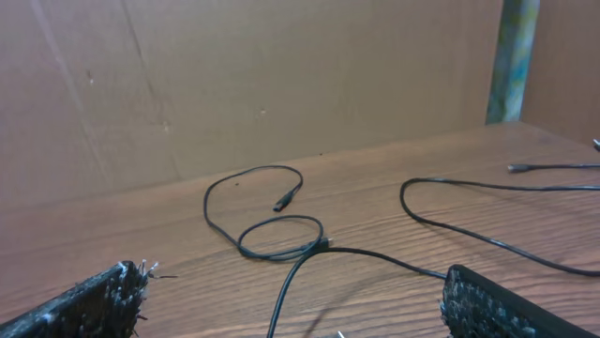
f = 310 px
sensor-to-surface at (69,145) distance	585 mm
depth reading for the surface at (521,118)	643 mm
range the surface at (269,190) to the surface at (55,227)	382 mm
depth at the surface at (269,190)	537 mm
the surface at (516,246) observed depth	333 mm
excess range of the surface at (55,227) relative to the surface at (48,267)	101 mm
camera-to-surface at (310,62) distance	571 mm
